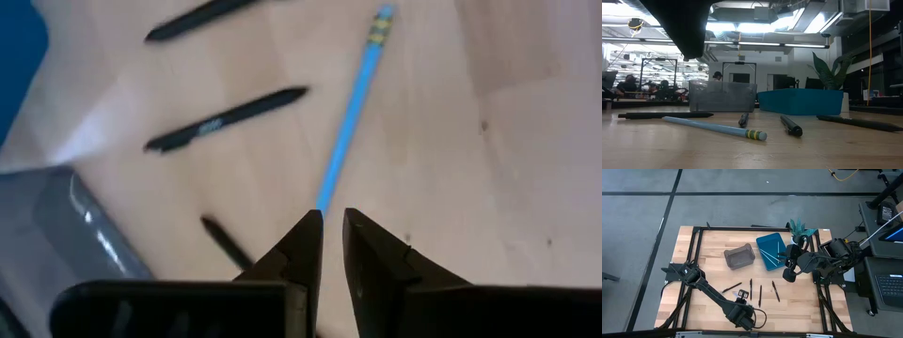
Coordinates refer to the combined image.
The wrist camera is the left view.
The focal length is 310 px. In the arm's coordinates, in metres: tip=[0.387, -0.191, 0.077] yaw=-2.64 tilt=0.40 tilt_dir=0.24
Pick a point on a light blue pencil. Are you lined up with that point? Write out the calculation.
Light blue pencil: pixel (353, 112)
Going straight down, the gripper lands at: (373, 173)
Gap right in the image: about -0.012 m
Gap up in the image: about 0.036 m
Image right, in the arm's axes = (cos(yaw), sin(yaw)) = (cos(-2.64), sin(-2.64)) = (-0.877, -0.481)
Image up, in the arm's axes = (-sin(yaw), cos(yaw)) = (0.481, -0.877)
Move = gap right * image right + gap up * image up = -0.012 * (-0.877, -0.481) + 0.036 * (0.481, -0.877) = (0.028, -0.026) m
Goal = tip + move = (0.387, -0.191) + (0.028, -0.026) = (0.415, -0.217) m
Length of the move = sqrt(0.028^2 + (-0.026)^2) = 0.038 m
Lined up (within 0.02 m)? 0.038 >= 0.02, so no
